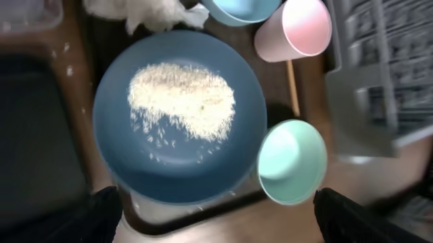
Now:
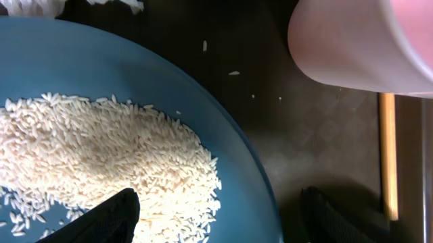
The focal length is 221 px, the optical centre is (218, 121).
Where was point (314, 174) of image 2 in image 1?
[267, 99]
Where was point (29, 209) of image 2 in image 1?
[152, 118]
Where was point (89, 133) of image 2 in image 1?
[183, 80]
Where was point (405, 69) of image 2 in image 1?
[290, 47]
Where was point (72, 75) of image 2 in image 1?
[179, 54]
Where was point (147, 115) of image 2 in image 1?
[205, 73]
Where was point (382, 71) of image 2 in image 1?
[286, 49]
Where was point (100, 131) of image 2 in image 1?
[187, 79]
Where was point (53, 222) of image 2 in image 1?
[164, 123]
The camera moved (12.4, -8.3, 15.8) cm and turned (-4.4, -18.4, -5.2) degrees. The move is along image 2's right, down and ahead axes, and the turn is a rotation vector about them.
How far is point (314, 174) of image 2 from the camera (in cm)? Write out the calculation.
Match in image 1: (267, 99)
Lens distortion: small
Corrected for the turn = (267, 99) rotated by (4.4, 18.4, 5.2) degrees = (354, 86)
Disparity in y = 86 - 174 = -88 px
Pixels from centre = 86 - 121 = -35 px
Depth = (focal length * move down - pixels from centre * move ahead) / disparity = (221 * (-8.3) - (-35) * 15.8) / (-88) = (-1834.3 - (-553)) / (-88) = -1281.3 / (-88) = 14.6 cm
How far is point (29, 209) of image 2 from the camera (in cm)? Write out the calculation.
Match in image 1: (152, 118)
Lens distortion: small
Corrected for the turn = (152, 118) rotated by (4.4, 18.4, 5.2) degrees = (226, 99)
Disparity in x = 226 - 29 = 197 px
Pixels from centre = 226 - 218 = 8 px
Depth = (focal length * move right - pixels from centre * move ahead) / disparity = (221 * 12.4 - 8 * 15.8) / 197 = (2740.4 - 126.4) / 197 = 2614 / 197 = 13.3 cm
